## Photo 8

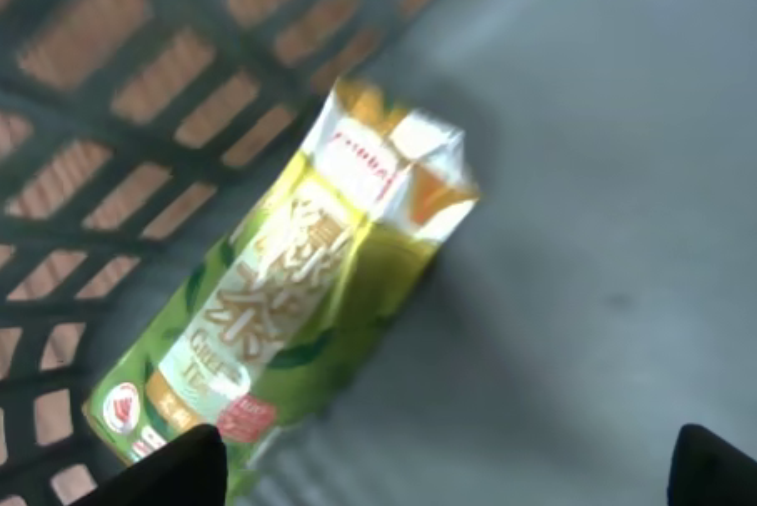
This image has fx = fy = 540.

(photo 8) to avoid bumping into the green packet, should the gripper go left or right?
right

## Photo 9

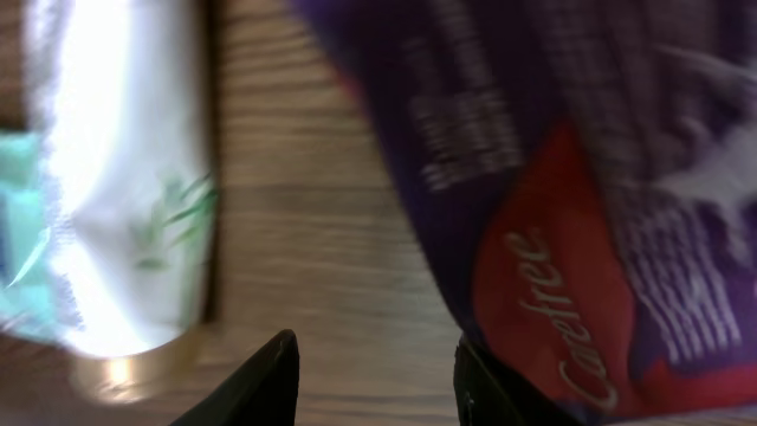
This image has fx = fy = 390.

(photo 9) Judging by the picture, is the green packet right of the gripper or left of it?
left

